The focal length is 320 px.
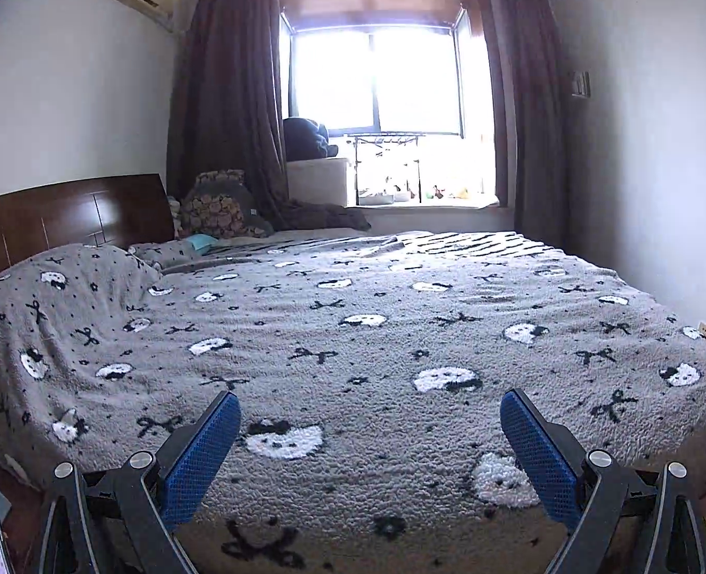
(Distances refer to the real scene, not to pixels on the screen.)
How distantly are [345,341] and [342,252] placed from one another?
27.91 inches

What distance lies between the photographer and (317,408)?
38.1 centimetres

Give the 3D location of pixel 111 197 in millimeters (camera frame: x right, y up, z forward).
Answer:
(-1168, 443, 1172)

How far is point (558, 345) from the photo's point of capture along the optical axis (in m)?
0.457

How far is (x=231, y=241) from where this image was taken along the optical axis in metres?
1.685

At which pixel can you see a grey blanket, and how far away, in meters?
(372, 342), 0.548 meters

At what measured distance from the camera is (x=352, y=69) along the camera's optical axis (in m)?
2.232

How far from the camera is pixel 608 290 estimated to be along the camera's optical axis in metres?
0.659

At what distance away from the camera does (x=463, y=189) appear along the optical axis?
2.447 metres

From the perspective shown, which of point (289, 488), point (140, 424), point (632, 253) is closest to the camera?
point (289, 488)

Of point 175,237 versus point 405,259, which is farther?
point 175,237

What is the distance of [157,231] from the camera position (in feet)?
4.907

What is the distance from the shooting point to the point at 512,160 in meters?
1.701

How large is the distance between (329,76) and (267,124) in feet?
3.625

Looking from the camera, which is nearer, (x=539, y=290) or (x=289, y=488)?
(x=289, y=488)

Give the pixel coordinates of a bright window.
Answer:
(377, 67)

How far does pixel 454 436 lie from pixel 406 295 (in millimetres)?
452

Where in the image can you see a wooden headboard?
(61, 217)

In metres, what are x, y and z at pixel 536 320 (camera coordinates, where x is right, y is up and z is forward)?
(0.362, -0.063, 0.558)

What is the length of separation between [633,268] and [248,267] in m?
1.874
